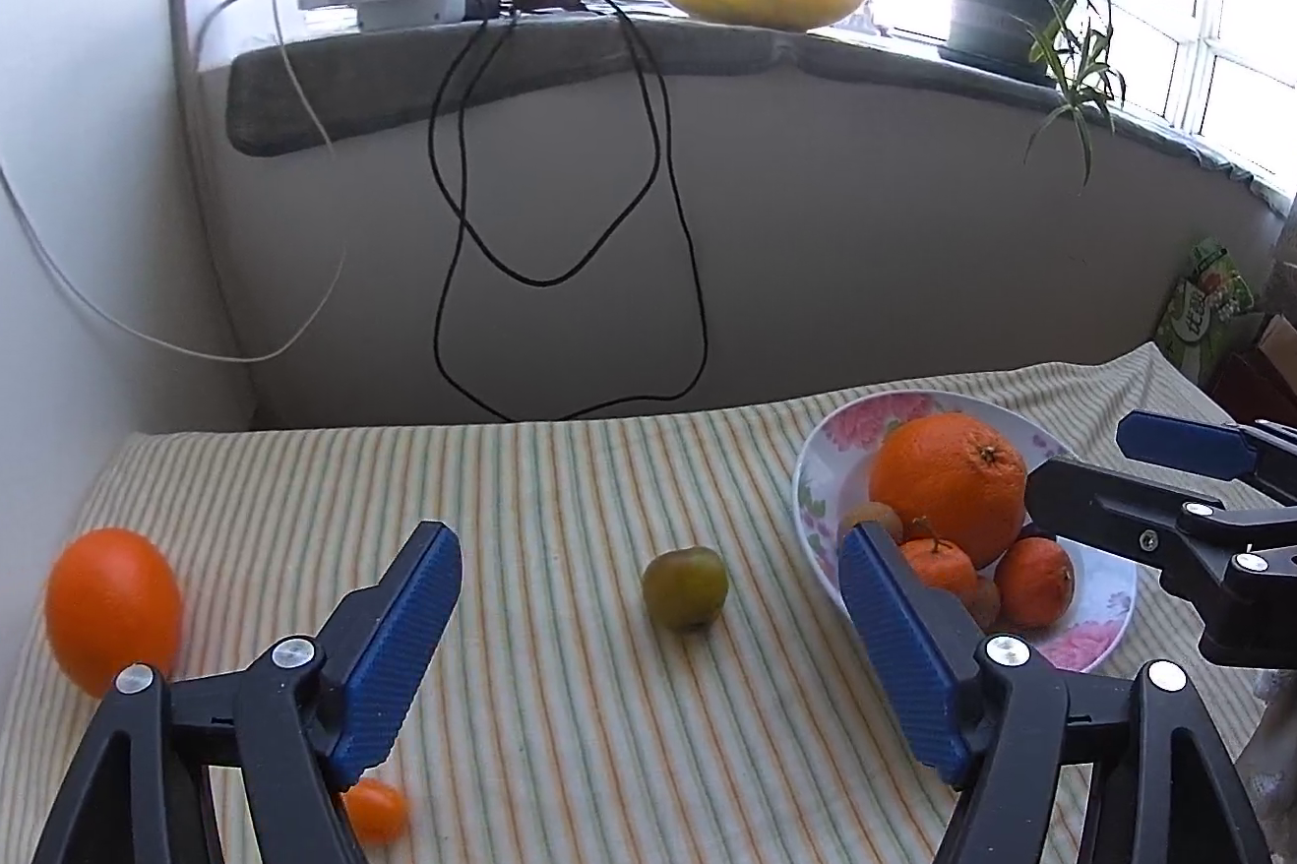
<question>Drawing a vertical line through the green fruit at pixel <687, 583>, how many of the large orange at pixel <949, 471> and the green fruit at pixel <687, 583> lie strictly to its left in the picture: none or one?</question>
<answer>None.</answer>
<question>Which side edge of the frame is the large orange at pixel <949, 471> farthest from: right or left?</question>
<answer>Left.</answer>
